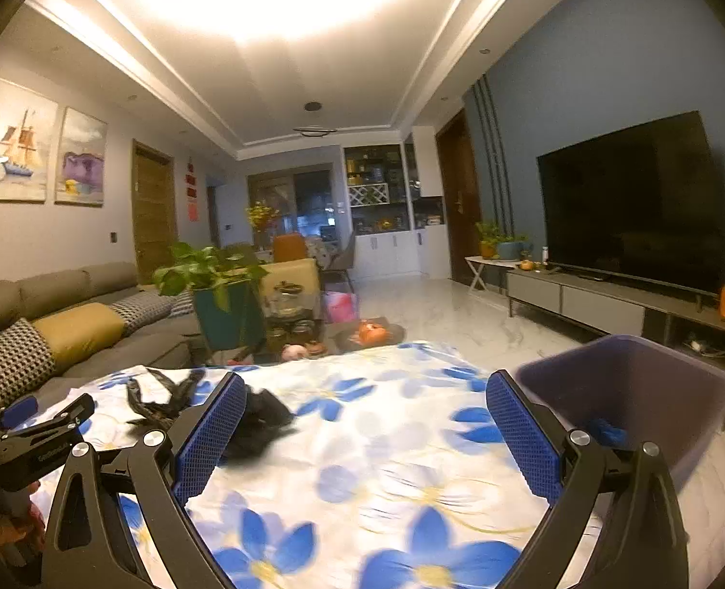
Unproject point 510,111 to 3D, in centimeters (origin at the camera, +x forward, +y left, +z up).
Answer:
(208.0, -133.4, 165.6)

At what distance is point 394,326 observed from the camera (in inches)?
35.50

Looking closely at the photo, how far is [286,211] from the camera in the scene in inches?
188.86

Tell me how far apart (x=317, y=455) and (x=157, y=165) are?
3.633 meters

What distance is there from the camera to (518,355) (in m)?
1.514

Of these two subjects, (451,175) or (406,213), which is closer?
(451,175)

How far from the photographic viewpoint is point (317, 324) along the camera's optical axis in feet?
3.371

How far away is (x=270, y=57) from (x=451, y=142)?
2.605 metres

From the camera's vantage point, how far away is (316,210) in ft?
15.702

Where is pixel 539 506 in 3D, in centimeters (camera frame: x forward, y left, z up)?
(13.8, -12.0, -14.5)

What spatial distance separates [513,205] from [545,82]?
4.066 feet

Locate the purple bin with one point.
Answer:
[656,394]

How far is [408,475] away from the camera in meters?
0.191

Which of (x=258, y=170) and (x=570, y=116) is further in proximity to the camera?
(x=258, y=170)

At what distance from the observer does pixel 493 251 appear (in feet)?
8.241

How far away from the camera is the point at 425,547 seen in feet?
0.420

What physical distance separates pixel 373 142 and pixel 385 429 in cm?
501.4

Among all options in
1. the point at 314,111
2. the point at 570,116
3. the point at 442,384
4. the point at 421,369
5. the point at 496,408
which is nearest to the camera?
the point at 496,408
